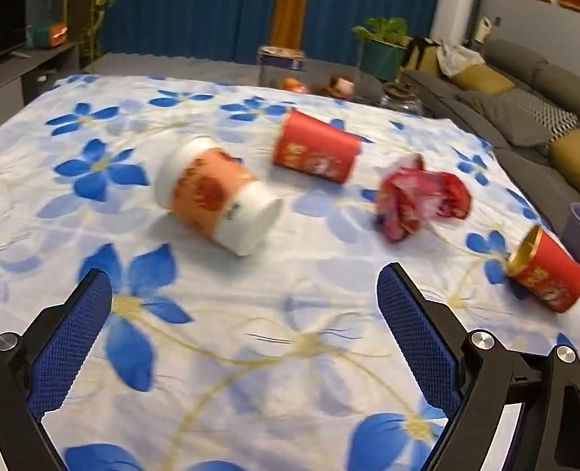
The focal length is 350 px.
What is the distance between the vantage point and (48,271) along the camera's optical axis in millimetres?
202

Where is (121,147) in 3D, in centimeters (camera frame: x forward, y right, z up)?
(34.0, -18.6, 9.4)

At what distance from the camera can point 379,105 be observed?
1.010 m

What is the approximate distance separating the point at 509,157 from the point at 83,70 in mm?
2668

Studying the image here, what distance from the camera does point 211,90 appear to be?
517 mm

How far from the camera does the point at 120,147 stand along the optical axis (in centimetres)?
33.9

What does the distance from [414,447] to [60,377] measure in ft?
0.635

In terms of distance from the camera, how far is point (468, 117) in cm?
168.9

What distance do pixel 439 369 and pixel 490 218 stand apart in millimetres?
383

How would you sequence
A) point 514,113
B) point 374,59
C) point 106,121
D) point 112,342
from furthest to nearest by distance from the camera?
point 514,113
point 374,59
point 106,121
point 112,342

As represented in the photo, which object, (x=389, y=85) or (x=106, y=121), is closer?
(x=106, y=121)

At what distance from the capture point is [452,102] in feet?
6.097

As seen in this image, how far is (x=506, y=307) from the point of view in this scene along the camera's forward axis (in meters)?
0.274

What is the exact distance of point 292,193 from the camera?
0.342m

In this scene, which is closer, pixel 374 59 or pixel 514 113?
pixel 374 59

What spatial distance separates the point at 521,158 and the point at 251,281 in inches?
65.04

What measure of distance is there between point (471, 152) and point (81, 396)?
0.633m

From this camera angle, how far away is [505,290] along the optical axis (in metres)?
0.292

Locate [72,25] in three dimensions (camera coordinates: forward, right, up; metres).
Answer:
(1.566, -1.381, 1.314)

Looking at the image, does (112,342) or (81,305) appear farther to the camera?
(112,342)

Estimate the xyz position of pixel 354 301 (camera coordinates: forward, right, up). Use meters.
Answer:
(0.253, 0.049, -0.050)

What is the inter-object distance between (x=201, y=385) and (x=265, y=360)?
42mm

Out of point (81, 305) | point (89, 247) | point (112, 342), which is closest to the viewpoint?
point (81, 305)
